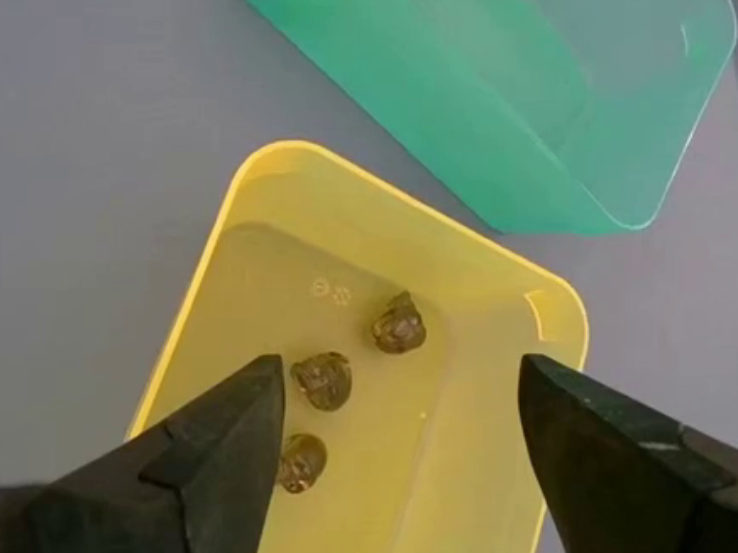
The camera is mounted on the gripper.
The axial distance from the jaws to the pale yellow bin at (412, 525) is 73 mm.
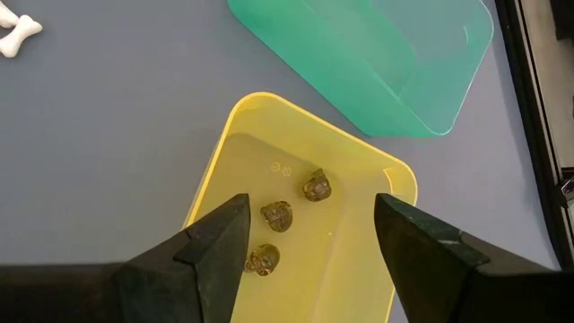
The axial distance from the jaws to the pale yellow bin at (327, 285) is 73 mm.
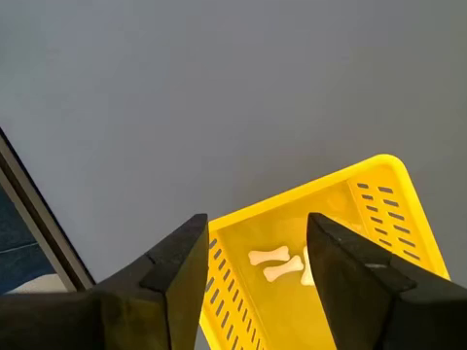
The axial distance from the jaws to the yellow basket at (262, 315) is 69 mm.
